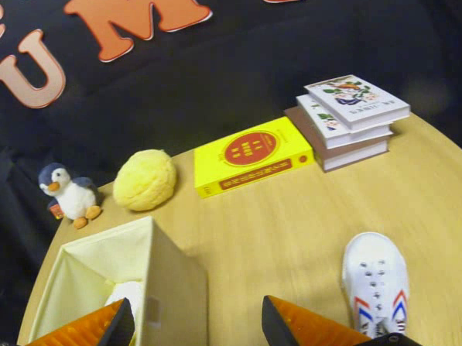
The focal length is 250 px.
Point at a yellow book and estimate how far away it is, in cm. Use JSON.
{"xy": [266, 149], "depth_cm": 53.1}
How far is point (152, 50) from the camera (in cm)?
61.1
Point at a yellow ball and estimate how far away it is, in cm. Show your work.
Location: (145, 176)
Edges: (114, 180), (176, 180)
Size in the image = 176 - 114 = 62 px
Actual size ≈ 14.4 cm
Distance = focal length · actual size / size in the image = 250 · 14.4 / 62 = 58.1 cm
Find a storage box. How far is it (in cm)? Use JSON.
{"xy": [125, 254], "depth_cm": 36.6}
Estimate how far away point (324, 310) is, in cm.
27.3
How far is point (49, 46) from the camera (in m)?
0.577
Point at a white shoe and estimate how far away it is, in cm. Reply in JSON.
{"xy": [373, 275], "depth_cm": 23.7}
